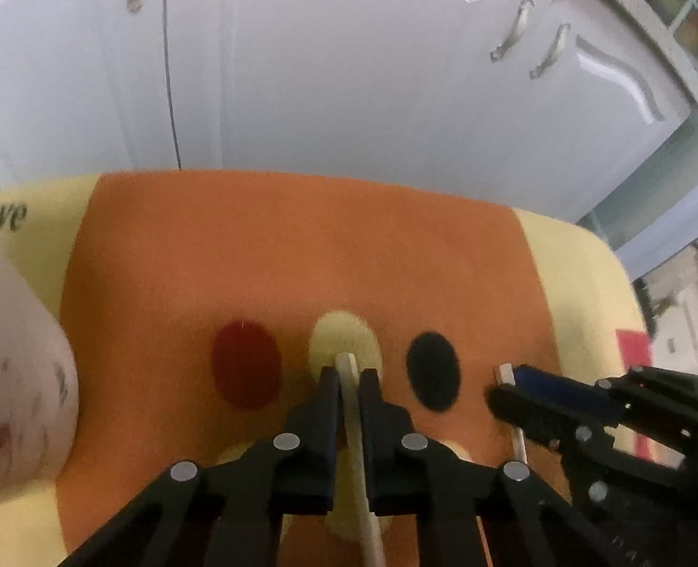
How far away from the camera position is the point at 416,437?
80 millimetres

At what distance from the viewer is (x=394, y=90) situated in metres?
0.394

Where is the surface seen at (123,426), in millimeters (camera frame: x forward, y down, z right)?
(98, 54, -88)

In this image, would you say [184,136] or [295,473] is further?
[184,136]

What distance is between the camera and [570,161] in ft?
1.669

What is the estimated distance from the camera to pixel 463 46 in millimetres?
324

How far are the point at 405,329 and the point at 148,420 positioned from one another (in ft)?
0.383

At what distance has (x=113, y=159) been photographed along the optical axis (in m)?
0.422

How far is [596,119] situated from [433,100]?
0.315m

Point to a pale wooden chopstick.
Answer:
(359, 454)

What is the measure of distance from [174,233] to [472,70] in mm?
425

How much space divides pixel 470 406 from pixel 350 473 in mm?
64

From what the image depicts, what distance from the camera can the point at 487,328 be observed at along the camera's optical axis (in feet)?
0.525

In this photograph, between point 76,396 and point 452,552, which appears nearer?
point 452,552

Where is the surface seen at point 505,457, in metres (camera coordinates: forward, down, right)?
(0.131, 0.083, 0.076)

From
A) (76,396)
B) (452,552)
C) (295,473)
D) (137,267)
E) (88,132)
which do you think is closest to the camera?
(452,552)

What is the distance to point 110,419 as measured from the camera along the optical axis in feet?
0.318

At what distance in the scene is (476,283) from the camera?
171 millimetres
